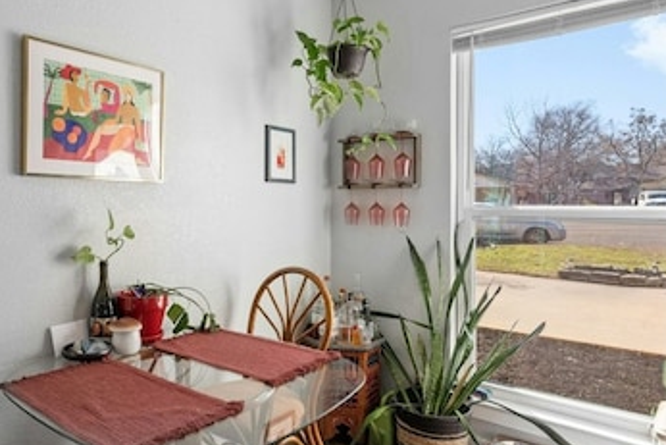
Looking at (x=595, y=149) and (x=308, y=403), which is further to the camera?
(x=595, y=149)

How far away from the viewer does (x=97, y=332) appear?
1595 millimetres

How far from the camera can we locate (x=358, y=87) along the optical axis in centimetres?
266

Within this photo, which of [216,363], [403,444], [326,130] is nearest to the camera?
[216,363]

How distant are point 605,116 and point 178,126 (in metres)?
1.92

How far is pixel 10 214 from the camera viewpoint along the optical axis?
1.41 metres

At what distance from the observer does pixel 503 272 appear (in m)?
2.73

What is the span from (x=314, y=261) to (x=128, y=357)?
1511 mm

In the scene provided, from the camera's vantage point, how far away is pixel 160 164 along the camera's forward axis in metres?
1.90

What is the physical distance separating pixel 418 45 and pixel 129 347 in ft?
7.07

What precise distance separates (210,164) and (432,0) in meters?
1.50

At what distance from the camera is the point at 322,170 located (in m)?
2.99

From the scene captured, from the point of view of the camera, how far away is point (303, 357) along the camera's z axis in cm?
170

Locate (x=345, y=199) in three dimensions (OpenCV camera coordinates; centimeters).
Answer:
(4, -15, 304)

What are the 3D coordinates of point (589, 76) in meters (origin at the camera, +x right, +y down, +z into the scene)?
(1.12, -0.68, 2.52)

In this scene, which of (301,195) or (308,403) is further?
(301,195)

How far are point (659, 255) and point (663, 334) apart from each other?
333 mm

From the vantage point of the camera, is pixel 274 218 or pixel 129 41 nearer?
pixel 129 41

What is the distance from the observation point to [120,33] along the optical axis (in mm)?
1738

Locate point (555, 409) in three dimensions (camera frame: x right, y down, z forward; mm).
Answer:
(989, 873, 2611)

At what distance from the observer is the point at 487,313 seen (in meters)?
2.77

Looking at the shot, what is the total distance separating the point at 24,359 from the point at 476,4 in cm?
258

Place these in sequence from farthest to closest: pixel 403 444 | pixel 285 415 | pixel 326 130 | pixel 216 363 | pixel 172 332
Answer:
1. pixel 326 130
2. pixel 403 444
3. pixel 172 332
4. pixel 216 363
5. pixel 285 415
